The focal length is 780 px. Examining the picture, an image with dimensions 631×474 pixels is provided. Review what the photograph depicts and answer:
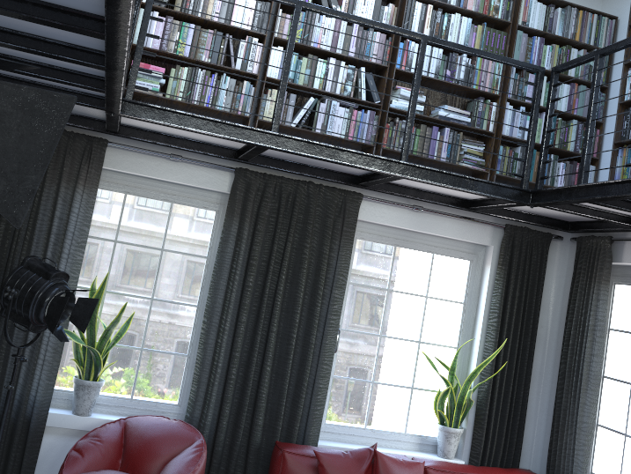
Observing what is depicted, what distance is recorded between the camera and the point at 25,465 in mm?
4979

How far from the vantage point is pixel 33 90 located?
1113 millimetres

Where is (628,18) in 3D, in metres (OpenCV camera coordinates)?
(2.43, -1.69, 5.86)

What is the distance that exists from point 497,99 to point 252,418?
9.42ft

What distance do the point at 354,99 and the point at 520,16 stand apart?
1.51 meters

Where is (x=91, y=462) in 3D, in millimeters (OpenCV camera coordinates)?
(-1303, 1301, 4703)

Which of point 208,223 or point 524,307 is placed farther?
point 524,307

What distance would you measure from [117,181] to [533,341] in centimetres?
326

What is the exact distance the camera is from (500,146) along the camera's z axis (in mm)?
5692

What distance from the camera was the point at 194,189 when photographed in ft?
18.1

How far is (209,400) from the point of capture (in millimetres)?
5277

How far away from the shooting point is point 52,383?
200 inches

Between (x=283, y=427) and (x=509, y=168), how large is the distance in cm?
245

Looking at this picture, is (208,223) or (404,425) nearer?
(208,223)

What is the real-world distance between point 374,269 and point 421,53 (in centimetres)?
176

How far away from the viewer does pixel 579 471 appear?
5.44 m

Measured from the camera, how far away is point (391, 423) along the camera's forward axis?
5.90 meters

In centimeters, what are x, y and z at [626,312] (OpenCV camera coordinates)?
(223, 54, 558)

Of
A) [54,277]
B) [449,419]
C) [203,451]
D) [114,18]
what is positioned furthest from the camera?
[449,419]

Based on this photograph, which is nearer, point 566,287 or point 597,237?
point 597,237

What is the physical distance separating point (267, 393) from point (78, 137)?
83.5 inches

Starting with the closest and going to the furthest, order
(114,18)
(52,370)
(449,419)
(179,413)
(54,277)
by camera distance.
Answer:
(114,18) < (54,277) < (52,370) < (179,413) < (449,419)

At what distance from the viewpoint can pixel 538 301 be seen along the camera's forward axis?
5.93m
